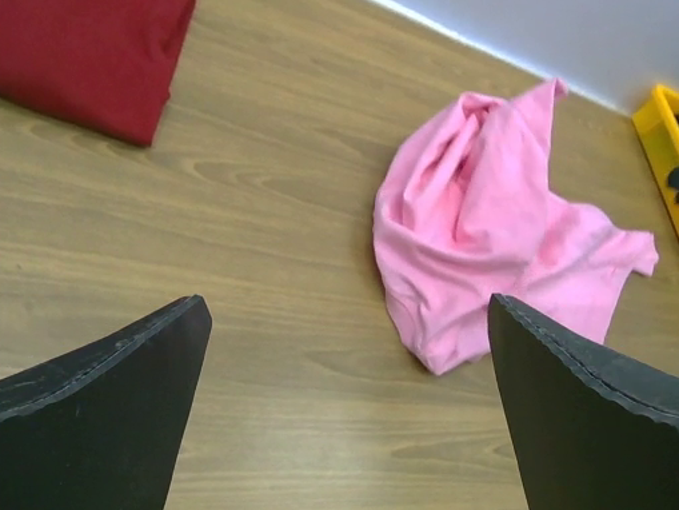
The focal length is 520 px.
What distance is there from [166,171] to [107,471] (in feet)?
1.11

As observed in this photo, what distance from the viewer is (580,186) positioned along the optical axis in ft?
2.13

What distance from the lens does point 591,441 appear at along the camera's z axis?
8.1cm

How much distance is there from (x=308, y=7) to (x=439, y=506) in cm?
50.6

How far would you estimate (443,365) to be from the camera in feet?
1.34

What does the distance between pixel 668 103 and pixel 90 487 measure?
36.78 inches

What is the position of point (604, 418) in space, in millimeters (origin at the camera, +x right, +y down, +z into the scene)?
(40, 25, 77)

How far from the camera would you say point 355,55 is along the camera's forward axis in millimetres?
569

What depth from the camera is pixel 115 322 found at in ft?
1.12

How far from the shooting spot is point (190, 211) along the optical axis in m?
0.40

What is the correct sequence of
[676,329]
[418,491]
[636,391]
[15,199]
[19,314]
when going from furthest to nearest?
1. [676,329]
2. [418,491]
3. [15,199]
4. [19,314]
5. [636,391]

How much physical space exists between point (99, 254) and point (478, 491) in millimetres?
328

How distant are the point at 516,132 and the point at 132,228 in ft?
1.06

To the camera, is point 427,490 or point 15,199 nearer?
point 15,199

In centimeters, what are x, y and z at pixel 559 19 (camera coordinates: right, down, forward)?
(29.6, -31.6, 67.7)

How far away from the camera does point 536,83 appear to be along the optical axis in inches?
28.33

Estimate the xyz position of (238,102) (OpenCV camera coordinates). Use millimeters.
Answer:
(-90, -136, 467)

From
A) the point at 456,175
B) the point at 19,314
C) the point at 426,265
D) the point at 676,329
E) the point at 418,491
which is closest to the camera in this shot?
the point at 19,314

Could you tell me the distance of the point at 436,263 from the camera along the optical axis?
422mm

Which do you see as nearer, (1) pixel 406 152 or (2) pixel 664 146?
(1) pixel 406 152

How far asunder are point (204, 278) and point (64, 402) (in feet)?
1.00

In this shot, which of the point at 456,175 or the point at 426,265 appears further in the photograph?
the point at 456,175

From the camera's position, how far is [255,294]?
393mm
